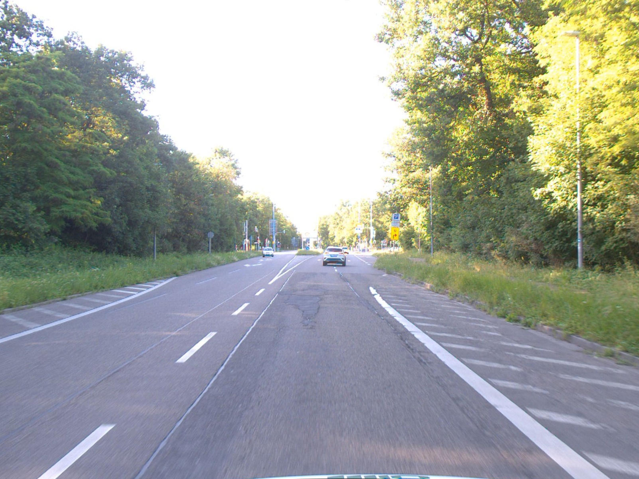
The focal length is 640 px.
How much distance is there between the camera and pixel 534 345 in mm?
10837

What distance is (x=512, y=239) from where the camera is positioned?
3135 cm

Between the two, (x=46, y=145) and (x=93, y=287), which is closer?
(x=93, y=287)

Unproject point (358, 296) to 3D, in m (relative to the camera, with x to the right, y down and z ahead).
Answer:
(1.26, 1.77, 21.01)

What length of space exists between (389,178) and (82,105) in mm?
34795

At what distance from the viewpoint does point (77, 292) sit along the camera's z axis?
23.1 metres

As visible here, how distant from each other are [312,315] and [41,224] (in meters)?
23.9

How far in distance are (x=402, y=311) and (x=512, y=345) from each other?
569cm

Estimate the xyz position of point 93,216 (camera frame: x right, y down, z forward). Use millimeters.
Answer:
(-13336, -1289, 38594)

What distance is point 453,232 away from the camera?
48750mm

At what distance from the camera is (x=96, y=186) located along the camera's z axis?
44418 millimetres

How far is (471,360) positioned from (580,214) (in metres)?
15.6

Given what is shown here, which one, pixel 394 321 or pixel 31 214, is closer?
pixel 394 321

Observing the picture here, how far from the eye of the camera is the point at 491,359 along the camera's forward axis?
9291 millimetres

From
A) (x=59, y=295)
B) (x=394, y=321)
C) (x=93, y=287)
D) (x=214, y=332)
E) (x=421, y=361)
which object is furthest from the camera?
(x=93, y=287)

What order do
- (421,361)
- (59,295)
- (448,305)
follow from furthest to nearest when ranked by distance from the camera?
(59,295)
(448,305)
(421,361)

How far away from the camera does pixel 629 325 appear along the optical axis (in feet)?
32.4

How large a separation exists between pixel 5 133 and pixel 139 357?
1454 inches

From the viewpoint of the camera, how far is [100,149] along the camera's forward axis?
148 feet

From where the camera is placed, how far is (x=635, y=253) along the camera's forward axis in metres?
24.2

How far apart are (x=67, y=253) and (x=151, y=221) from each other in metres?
13.2

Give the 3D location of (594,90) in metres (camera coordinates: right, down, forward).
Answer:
(9.81, -5.05, 22.61)

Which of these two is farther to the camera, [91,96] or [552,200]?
[91,96]
